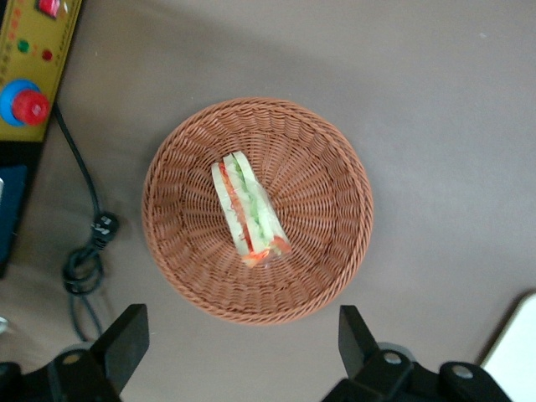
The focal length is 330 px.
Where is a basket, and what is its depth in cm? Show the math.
Pixel: (335, 251)
Edges: (141, 211), (373, 211)
Span in the image = 373 - 141 = 232 px
Real span ≈ 29.2 cm
Depth = focal length × real span / span in the image = 330 × 29.2 / 232 = 41.5 cm
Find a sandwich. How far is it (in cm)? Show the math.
Pixel: (247, 213)
Edges: (226, 218), (268, 198)
Span in the image = √((268 - 226)² + (218 - 198)²) = 47 px
Real span ≈ 5.5 cm
Depth = focal length × real span / span in the image = 330 × 5.5 / 47 = 38.6 cm
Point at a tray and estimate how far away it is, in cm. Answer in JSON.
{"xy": [515, 352], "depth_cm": 46.2}
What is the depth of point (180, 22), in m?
0.430
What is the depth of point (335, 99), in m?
0.431
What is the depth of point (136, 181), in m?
0.471
